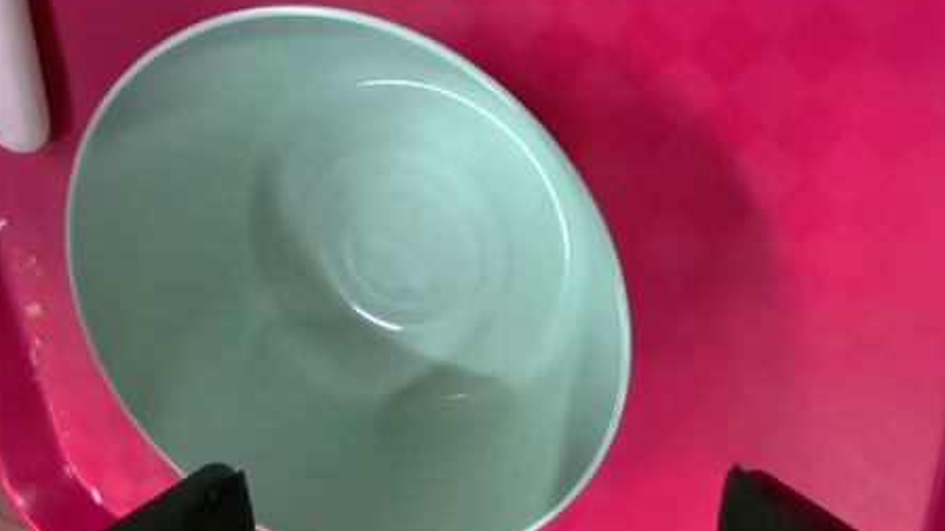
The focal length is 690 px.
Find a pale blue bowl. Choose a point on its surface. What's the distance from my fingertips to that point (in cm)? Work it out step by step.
Where the fingertips would meet: at (483, 500), depth ≈ 9.5 cm
Pale blue bowl: at (344, 283), depth ≈ 18.5 cm
Forward = object depth − fingertip depth = 18.5 − 9.5 = 9.0 cm
Right of the fingertips ≈ -3.8 cm
Down from the fingertips ≈ -2.6 cm
Distance = √(forward² + right² + down²) = √(9.0² + (-3.8)² + (-2.6)²) = 10.1 cm
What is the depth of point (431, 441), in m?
0.176
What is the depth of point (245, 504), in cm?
9.6
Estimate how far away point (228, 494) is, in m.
0.088
